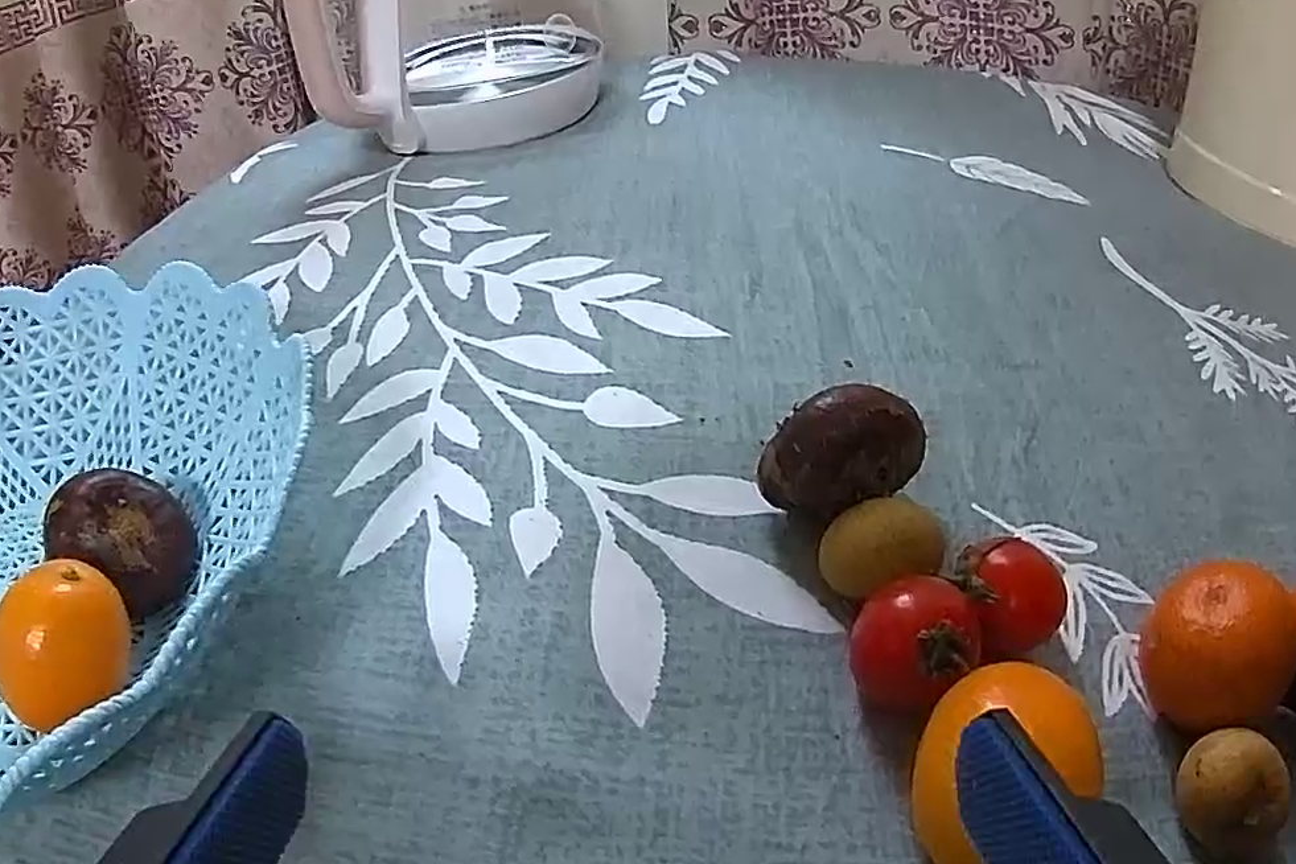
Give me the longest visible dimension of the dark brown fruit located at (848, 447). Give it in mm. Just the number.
43
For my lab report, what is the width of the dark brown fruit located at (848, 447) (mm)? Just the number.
27
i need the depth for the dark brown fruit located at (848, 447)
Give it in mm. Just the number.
184
